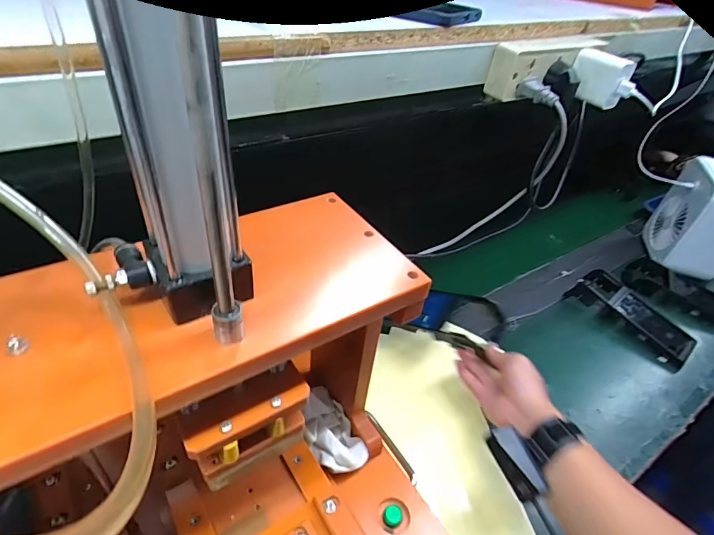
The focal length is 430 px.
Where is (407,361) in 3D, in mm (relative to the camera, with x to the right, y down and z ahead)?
(83, 155, 697)

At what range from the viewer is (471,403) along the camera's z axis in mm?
622

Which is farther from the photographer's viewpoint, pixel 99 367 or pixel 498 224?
pixel 498 224

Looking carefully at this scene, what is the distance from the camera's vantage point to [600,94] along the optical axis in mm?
476

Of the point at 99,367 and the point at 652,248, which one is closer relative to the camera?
the point at 99,367

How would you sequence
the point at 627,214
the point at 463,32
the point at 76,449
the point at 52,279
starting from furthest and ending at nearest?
the point at 627,214 → the point at 463,32 → the point at 52,279 → the point at 76,449

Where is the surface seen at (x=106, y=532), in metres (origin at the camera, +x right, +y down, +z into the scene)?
(-0.068, 0.072, 0.116)

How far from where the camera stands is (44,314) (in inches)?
8.67

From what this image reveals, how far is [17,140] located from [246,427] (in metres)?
0.221

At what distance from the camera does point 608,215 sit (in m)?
1.247

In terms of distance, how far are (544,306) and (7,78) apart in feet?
2.569

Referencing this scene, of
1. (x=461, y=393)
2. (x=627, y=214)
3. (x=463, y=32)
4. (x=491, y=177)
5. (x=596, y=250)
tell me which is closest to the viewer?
(x=463, y=32)

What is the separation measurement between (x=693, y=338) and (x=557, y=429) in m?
0.500

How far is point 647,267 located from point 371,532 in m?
0.808

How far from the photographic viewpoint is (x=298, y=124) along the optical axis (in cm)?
127.5

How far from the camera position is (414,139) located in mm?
1641

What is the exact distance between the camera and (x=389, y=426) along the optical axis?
2.333 feet

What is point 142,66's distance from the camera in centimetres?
15.6

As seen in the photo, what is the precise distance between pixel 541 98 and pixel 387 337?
42.3 cm

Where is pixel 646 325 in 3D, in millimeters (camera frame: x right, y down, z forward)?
(529, 106, 781)

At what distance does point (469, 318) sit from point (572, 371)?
0.180 m

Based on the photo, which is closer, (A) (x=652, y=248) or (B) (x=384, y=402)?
(B) (x=384, y=402)

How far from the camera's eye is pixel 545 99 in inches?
17.39
